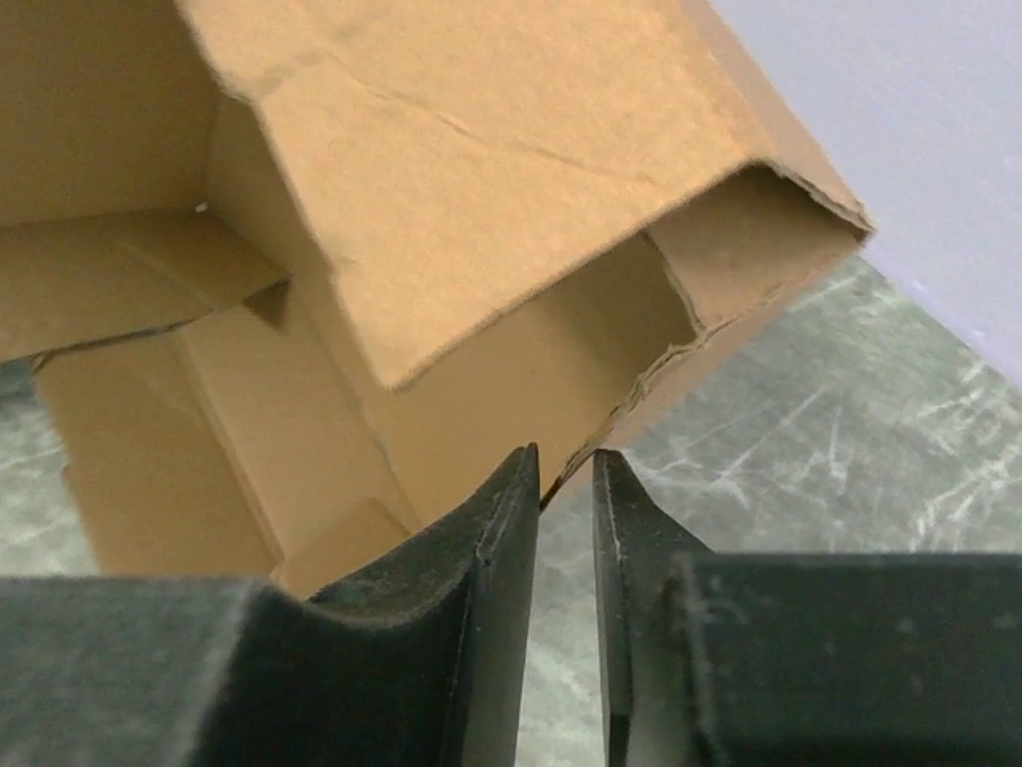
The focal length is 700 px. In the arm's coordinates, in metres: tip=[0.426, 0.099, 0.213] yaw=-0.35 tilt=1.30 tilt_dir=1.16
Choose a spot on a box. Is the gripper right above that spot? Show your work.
Box: at (368, 240)
Where the gripper would land: (484, 590)
Gap right in the picture ≈ -0.041 m
Gap up in the picture ≈ 0.015 m
Picture right, in the arm's axes = (cos(yaw), sin(yaw)) = (cos(-0.35), sin(-0.35)) = (0.939, -0.343)
Picture up, in the arm's axes = (-sin(yaw), cos(yaw)) = (0.343, 0.939)
Move = gap right × picture right + gap up × picture up = -0.041 × (0.939, -0.343) + 0.015 × (0.343, 0.939) = (-0.033, 0.028) m
New position = tip + move = (0.426, 0.099) + (-0.033, 0.028) = (0.393, 0.127) m
Length of the move = √((-0.033)² + 0.028²) = 0.043 m
Lined up (within 0.02 m)? 0.043 ≥ 0.02, so no
